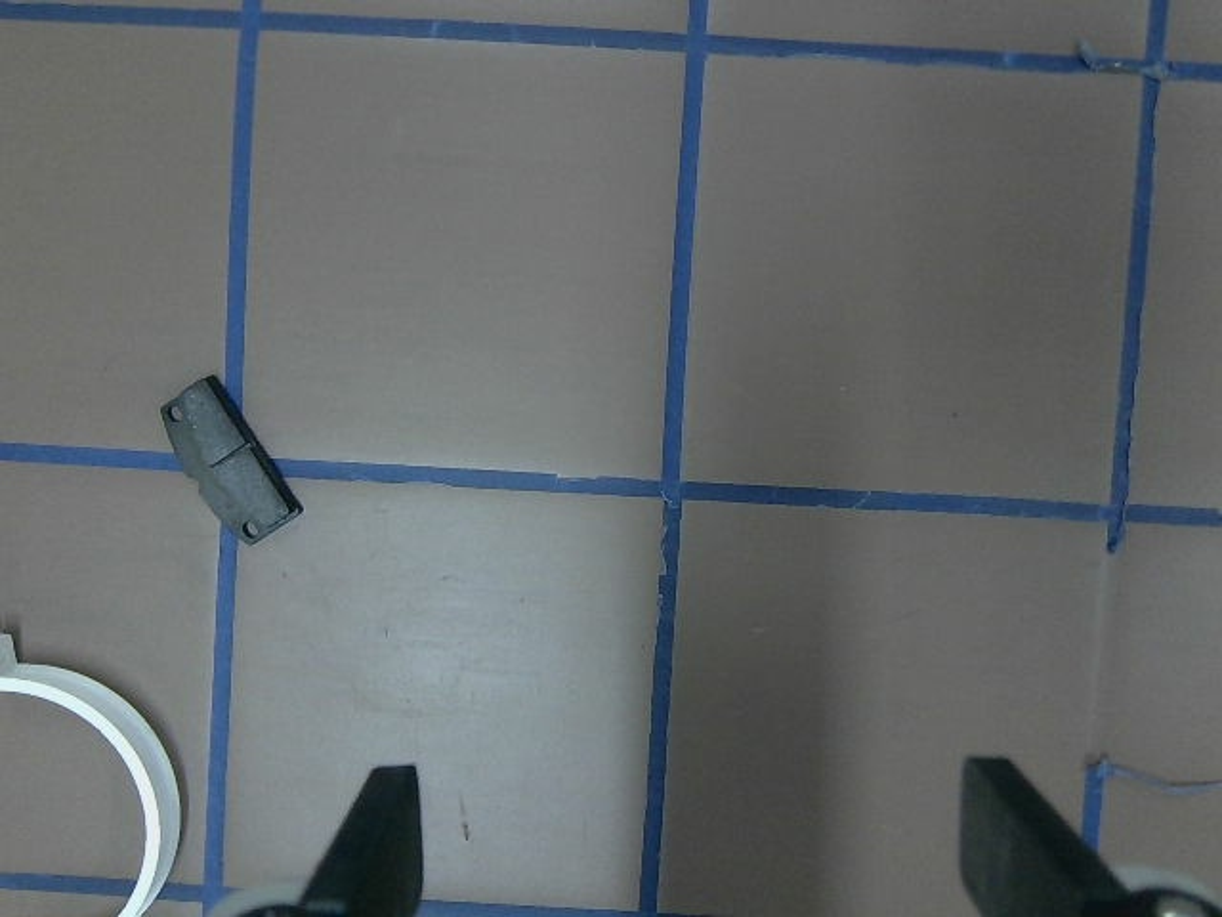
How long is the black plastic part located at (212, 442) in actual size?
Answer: I'd put the black plastic part located at (212, 442) at 86 millimeters.
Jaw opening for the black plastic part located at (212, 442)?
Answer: Just about 40 millimeters.
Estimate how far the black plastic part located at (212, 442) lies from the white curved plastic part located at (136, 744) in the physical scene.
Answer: Roughly 165 millimeters.
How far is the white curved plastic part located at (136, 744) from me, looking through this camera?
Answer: It's roughly 469 millimeters from the lens.
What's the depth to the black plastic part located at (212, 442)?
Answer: I'd say 472 millimeters.
